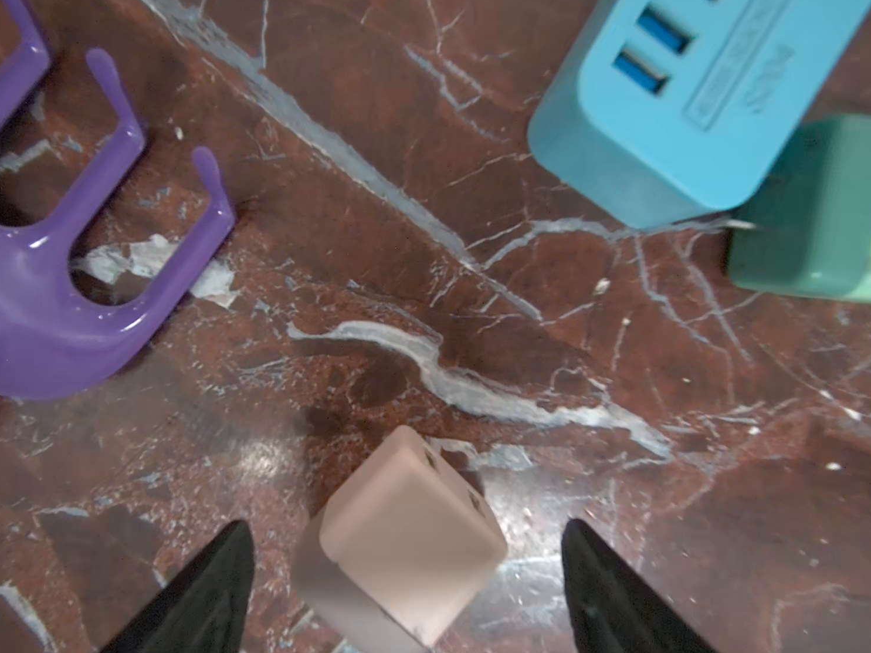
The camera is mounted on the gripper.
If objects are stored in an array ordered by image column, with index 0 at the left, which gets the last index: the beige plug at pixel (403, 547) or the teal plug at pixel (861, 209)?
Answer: The teal plug.
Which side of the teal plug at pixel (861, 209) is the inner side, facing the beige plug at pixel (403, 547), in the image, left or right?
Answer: Left.
